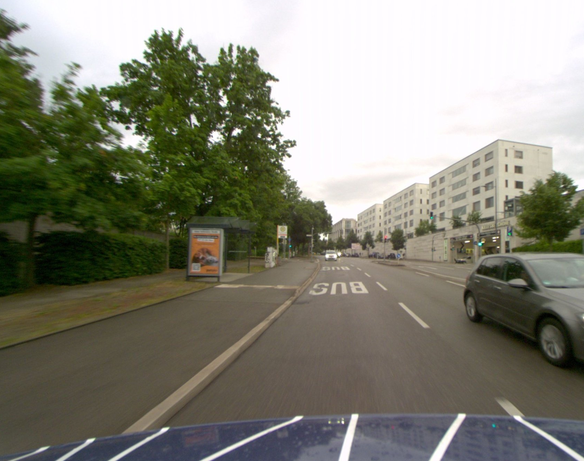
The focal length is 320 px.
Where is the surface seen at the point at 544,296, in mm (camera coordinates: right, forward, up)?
(4030, 4276, -1037)

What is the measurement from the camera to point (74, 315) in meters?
8.26

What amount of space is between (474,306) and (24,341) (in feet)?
26.4

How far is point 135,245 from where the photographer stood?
1502 cm

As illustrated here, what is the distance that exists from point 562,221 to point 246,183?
2374 centimetres

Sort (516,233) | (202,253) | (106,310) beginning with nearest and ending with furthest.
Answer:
(106,310)
(202,253)
(516,233)

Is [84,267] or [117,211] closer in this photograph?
[117,211]

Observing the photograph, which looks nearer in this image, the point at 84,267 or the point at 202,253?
the point at 84,267

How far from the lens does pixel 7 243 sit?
10.5 m

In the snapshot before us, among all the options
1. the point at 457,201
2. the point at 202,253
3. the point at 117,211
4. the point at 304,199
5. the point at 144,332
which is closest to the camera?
the point at 144,332

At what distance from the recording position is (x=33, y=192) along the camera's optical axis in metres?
9.76

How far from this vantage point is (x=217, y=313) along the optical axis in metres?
8.42

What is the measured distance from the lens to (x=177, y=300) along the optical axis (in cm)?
1036

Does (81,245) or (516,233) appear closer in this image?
(81,245)

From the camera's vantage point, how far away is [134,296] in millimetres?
10831

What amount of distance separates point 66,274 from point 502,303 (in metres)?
12.8

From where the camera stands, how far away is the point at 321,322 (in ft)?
24.6

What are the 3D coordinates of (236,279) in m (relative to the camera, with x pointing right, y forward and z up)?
(-2.49, 16.22, -2.45)

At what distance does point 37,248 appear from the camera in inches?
485

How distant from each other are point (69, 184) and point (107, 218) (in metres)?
1.50

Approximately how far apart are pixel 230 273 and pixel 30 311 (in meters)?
10.9

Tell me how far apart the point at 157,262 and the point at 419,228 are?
68.2 meters

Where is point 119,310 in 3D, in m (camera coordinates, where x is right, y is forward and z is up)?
(-4.18, 8.89, -2.05)
